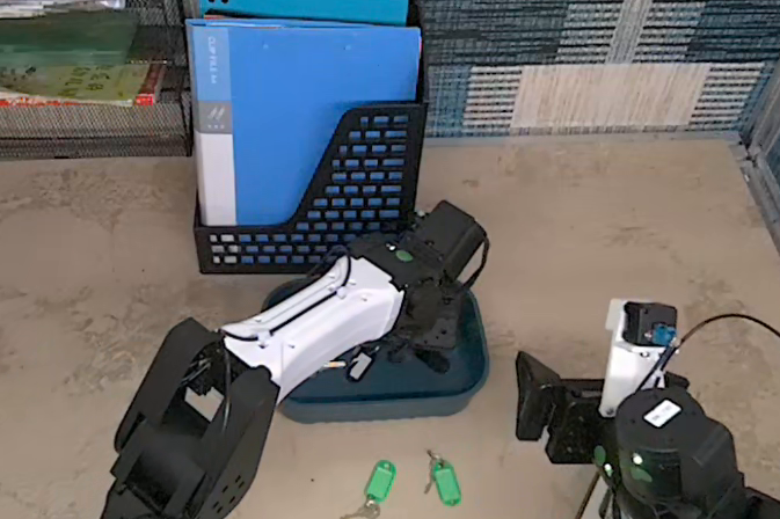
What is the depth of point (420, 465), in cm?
93.9
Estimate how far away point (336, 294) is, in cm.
70.8
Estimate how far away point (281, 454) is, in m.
0.95
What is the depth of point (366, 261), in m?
0.76
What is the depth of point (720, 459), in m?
0.56
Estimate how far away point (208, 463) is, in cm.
61.1
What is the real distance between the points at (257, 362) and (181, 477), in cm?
9.8
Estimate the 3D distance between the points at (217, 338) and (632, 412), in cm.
28.9
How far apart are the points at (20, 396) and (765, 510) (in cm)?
76.8
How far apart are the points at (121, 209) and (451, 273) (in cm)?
51.5
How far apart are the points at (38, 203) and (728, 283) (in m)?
0.89
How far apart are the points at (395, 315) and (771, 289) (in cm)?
60.1
